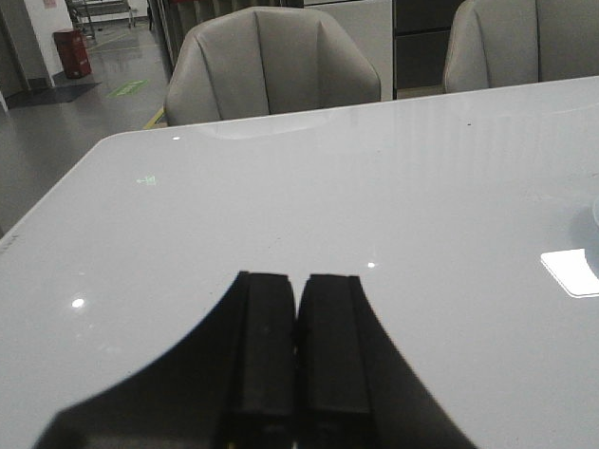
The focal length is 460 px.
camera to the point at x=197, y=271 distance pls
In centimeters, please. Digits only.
44.4
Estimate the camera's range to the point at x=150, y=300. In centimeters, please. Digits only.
41.3
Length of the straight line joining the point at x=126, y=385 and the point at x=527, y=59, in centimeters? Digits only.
114.1
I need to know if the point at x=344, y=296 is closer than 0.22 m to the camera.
yes
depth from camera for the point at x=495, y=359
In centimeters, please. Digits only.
31.5
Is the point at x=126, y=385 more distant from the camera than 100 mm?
no
